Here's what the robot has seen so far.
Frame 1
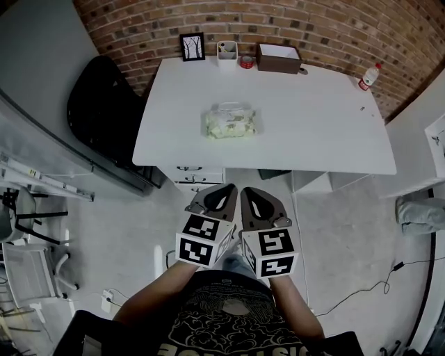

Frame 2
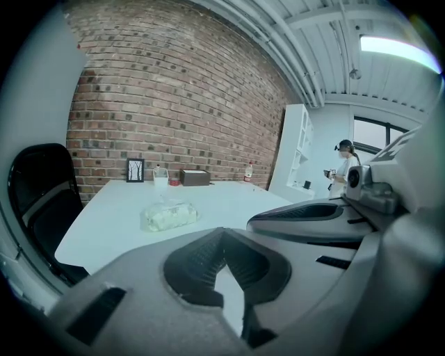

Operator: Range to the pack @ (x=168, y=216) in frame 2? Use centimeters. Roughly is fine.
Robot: 29 cm
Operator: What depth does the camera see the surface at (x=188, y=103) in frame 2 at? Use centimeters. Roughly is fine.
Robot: 64 cm
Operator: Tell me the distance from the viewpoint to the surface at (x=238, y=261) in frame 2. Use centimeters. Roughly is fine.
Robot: 8 cm
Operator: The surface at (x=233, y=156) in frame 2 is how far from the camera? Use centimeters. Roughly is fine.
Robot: 101 cm
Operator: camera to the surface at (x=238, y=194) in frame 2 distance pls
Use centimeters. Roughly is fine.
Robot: 72 cm
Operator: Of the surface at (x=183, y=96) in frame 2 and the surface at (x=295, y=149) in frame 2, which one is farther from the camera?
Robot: The surface at (x=295, y=149) in frame 2
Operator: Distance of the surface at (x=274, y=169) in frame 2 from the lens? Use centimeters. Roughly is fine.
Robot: 155 cm
